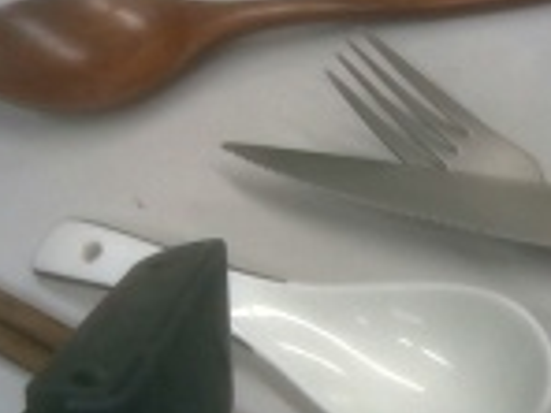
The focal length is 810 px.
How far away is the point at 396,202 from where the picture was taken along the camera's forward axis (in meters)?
0.198

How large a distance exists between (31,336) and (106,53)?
77 mm

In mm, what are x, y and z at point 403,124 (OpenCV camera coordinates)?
(36, -22, 220)

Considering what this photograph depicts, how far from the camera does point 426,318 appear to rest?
0.182 m

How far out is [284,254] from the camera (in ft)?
0.688

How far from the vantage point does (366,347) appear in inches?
7.21

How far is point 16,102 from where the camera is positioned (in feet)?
0.758

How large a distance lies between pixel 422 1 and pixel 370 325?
0.099 meters

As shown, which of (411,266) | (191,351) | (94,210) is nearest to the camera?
(191,351)

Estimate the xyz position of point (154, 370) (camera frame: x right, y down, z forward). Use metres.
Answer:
(-0.011, 0.015, 0.075)

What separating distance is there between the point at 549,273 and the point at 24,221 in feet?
0.457

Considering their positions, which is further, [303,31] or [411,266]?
[303,31]

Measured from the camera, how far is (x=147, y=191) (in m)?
0.226

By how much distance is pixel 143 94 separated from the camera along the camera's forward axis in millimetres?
238

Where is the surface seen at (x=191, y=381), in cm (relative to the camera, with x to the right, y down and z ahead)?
(-0.8, 1.8, 8.6)

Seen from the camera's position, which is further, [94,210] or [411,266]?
[94,210]

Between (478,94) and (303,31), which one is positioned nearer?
(478,94)

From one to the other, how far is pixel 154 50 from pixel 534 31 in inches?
4.20

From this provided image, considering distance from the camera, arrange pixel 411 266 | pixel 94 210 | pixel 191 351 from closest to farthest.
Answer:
pixel 191 351, pixel 411 266, pixel 94 210

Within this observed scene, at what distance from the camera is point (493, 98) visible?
0.719 ft

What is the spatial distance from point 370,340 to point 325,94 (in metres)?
0.078

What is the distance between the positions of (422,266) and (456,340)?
0.094 feet

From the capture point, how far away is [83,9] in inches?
9.26
